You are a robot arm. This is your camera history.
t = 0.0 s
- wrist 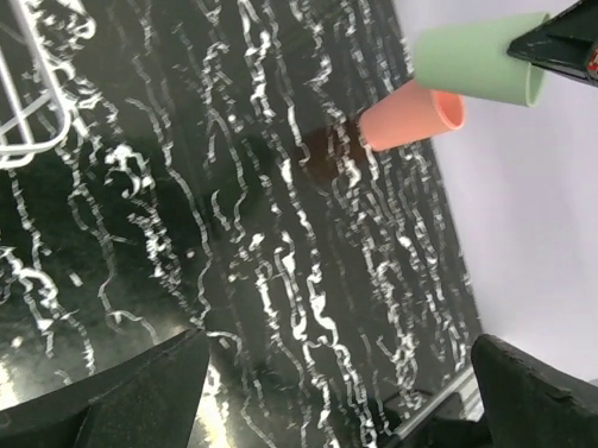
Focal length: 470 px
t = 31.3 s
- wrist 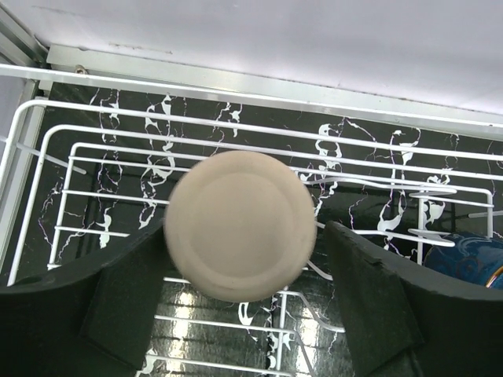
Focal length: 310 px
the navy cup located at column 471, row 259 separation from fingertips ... 6.5in.
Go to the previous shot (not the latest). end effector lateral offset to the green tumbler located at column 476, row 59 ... 5.1in to the right.
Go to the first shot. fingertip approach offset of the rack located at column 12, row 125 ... 8.6in.
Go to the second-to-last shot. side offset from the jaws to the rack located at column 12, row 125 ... 9.5in to the left.
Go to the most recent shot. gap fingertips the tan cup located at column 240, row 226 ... 1.3in.
